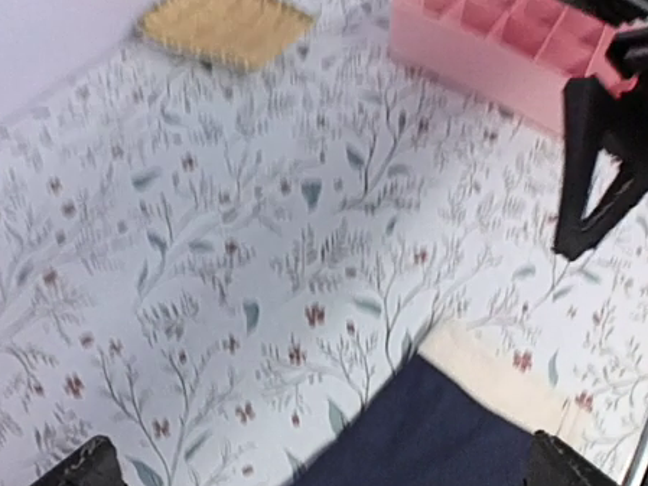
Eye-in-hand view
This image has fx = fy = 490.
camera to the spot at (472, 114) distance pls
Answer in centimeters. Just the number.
51.8
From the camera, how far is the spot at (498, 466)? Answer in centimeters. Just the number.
31.1
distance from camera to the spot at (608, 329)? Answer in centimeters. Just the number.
37.6
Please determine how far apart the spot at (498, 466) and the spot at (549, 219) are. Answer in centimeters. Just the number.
24.0
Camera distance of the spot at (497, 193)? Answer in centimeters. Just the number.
45.5
